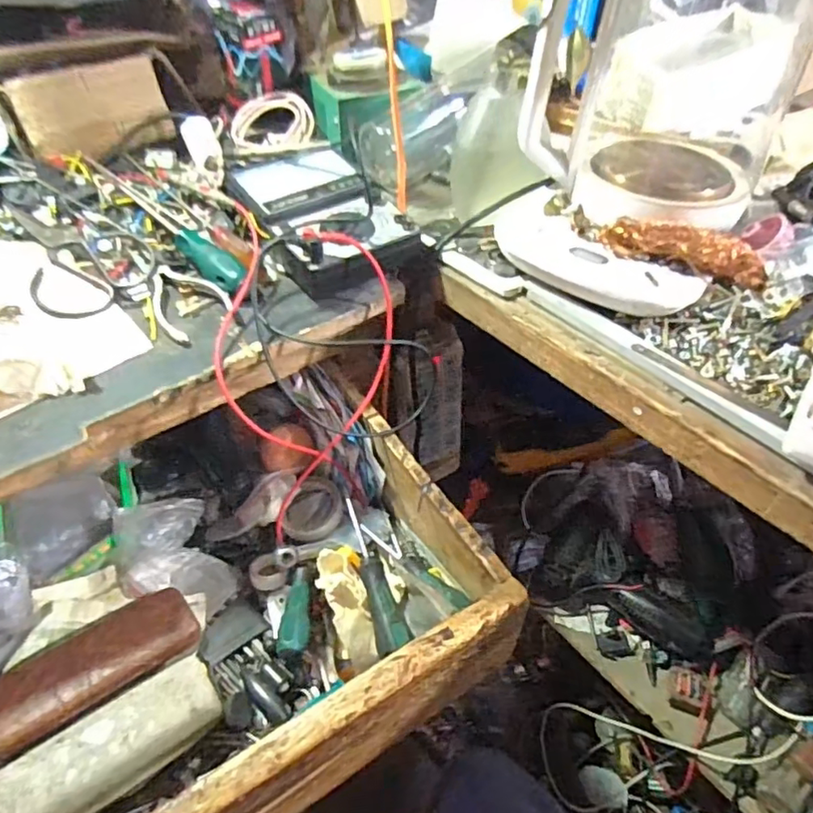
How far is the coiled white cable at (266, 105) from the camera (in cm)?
64.2
